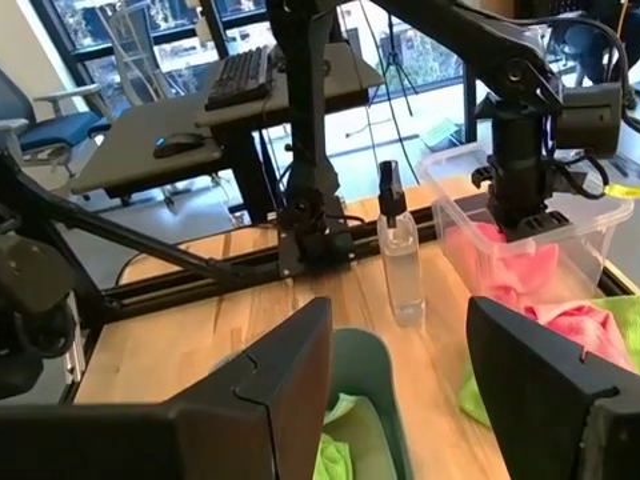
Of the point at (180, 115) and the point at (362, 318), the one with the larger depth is the point at (180, 115).
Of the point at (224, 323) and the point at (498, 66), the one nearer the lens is the point at (498, 66).
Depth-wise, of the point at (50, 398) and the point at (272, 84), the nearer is the point at (50, 398).
